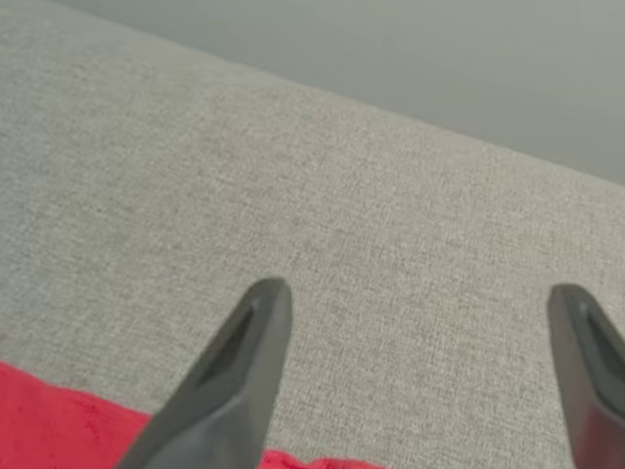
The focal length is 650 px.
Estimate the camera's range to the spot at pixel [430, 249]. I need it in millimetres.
270 mm, roughly.
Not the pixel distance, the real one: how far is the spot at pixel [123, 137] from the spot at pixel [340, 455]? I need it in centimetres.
It comes to 16.5 cm.
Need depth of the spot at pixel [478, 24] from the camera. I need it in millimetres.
487 mm, roughly.
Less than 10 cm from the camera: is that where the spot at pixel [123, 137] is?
no
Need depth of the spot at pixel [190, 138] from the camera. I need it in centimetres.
Roughly 29.7 cm from the viewpoint.
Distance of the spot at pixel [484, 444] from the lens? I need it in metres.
Maybe 0.212 m.
